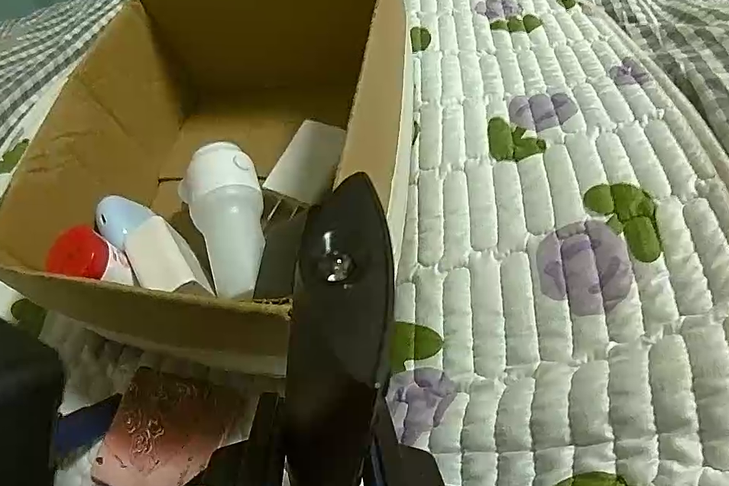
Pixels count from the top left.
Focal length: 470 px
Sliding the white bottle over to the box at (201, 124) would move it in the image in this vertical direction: up.
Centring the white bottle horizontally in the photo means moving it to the right.
